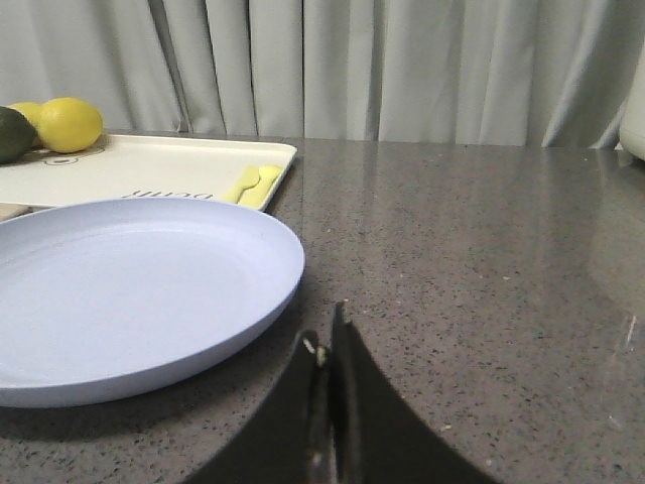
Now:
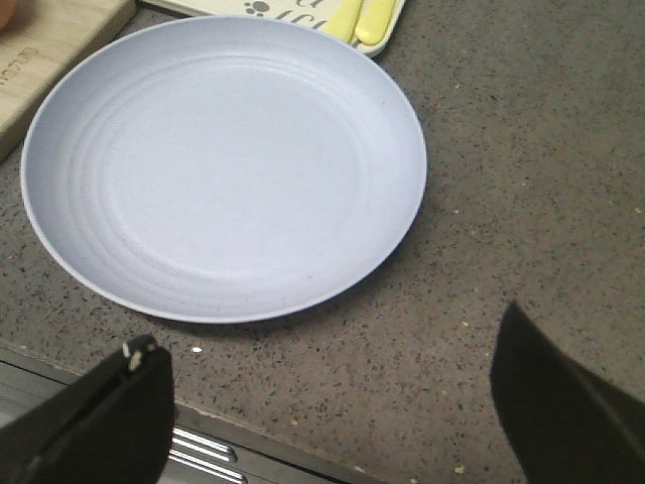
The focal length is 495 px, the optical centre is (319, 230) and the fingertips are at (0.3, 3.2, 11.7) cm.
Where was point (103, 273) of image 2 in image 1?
out of view
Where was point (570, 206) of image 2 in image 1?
[447, 283]
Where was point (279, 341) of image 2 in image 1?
[167, 429]
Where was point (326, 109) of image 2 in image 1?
[213, 252]
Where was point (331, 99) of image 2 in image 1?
[217, 245]
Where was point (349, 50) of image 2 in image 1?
[229, 206]
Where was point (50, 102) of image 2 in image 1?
out of view
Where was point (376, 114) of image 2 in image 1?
[258, 243]
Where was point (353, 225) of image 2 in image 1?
[245, 319]
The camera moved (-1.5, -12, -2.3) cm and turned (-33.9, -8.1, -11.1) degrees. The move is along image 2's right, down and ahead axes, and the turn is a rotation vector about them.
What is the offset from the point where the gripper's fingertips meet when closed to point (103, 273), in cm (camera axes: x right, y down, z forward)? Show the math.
Match in image 1: out of view, so can't triangulate
Depth ≈ 25.4 cm
Right of the camera = (x − centre x) × depth / focal length = (103 − 319) × 25.4 / 495 = -11.1 cm
Down from the camera = (y − centre y) × depth / focal length = (273 − 230) × 25.4 / 495 = 2.2 cm
From the fingertips = (right, down, depth) − fingertips = (-11.1, 2.2, 25.4) − (0.3, 3.2, 11.7) = (-11.4, -1.0, 13.7) cm
Between the fingers? no
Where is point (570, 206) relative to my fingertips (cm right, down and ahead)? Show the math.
Match in image 1: (447, 283)
Lens distortion: small
Without the rotation = (447, 283) rotated by (33.9, 8.1, 11.1) degrees = (562, 3)
Shift in y = 3 − 206 = -203 px
Pixels from centre = 3 − 230 = -227 px
Depth = (focal length × move down − pixels from centre × move ahead) / shift = (495 × (-12) − (-227) × (-2.3)) / (-203) = (-5940 − 522.1) / (-203) = -6462.1 / (-203) = 31.8 cm
Right of the camera = (x − centre x) × depth / focal length = (570 − 319) × 31.8 / 495 = 16.1 cm
Down from the camera = (y − centre y) × depth / focal length = (206 − 230) × 31.8 / 495 = -1.5 cm
From the fingertips = (right, down, depth) − fingertips = (16.1, -1.5, 31.8) − (0.3, 3.2, 11.7) = (15.8, -4.7, 20.1) cm
Between the fingers? no
